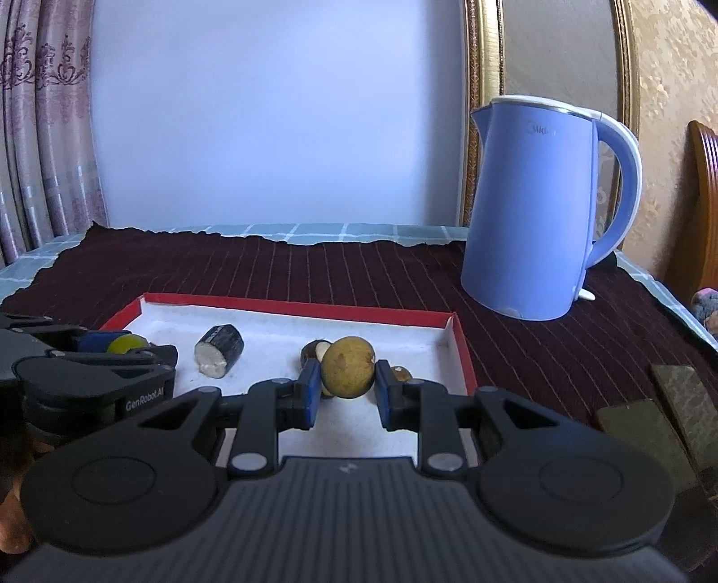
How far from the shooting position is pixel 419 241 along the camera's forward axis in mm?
526

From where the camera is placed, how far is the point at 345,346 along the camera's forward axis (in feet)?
0.440

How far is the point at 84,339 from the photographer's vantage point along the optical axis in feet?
0.499

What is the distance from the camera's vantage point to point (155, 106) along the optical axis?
0.779 m

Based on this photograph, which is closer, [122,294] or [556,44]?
[122,294]

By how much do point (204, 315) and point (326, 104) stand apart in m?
0.621

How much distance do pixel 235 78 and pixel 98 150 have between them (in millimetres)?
634

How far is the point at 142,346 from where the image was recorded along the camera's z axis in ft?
0.568

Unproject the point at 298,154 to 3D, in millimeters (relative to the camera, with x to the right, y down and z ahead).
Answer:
(-124, -328, 783)

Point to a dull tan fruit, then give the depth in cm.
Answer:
(348, 367), 12.8 cm

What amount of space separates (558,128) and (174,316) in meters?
0.423

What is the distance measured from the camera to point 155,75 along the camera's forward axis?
73.1 centimetres

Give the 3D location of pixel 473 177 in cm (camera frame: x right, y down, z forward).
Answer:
(25.1, -21.8, 61.3)

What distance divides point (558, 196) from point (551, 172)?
0.082ft

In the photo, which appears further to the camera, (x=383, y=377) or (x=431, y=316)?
(x=431, y=316)

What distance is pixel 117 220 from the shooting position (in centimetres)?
99.7

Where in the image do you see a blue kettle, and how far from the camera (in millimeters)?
(534, 202), 285 millimeters

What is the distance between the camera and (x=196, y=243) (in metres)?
0.530

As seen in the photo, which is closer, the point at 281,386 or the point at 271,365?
the point at 281,386
